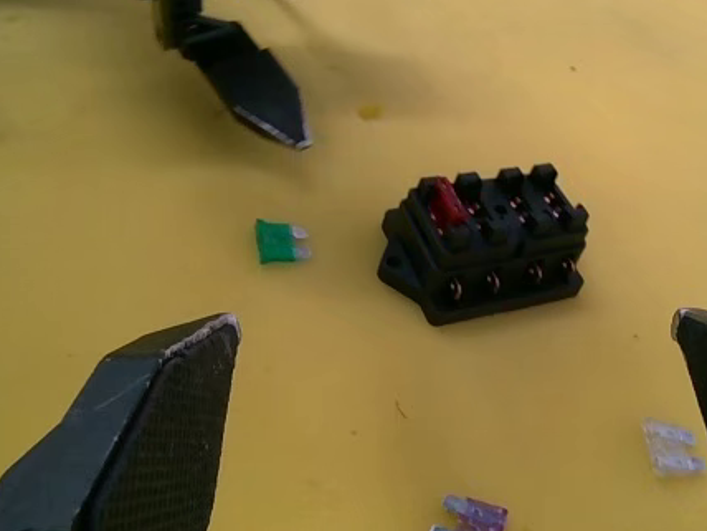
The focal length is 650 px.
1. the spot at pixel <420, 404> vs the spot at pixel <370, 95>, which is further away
the spot at pixel <370, 95>
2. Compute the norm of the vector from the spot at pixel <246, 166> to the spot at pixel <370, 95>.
about 0.080 metres
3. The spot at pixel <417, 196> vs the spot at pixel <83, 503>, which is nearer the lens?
the spot at pixel <83, 503>
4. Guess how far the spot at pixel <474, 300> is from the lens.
about 0.223 metres
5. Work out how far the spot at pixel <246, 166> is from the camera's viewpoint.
about 0.263 metres
